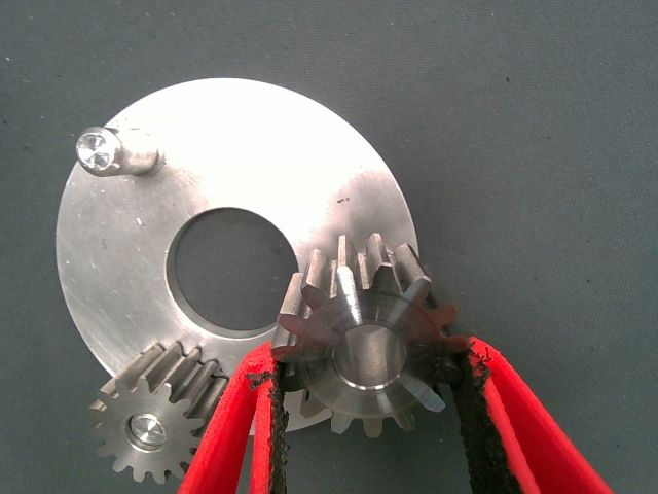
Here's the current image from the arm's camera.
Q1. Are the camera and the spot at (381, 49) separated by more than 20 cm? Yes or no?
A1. no

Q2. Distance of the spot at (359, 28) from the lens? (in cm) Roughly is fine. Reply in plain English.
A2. Seen from the camera, the spot at (359, 28) lies at a depth of 13 cm.

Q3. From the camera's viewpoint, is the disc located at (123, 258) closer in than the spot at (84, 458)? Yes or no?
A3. yes

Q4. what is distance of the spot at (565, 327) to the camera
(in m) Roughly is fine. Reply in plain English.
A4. The range from the camera to the spot at (565, 327) is 0.15 m.

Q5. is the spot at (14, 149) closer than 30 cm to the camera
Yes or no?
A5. yes

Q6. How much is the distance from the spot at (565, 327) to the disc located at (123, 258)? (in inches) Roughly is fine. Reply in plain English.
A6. The disc located at (123, 258) lies at a distance from the spot at (565, 327) of about 7 in.

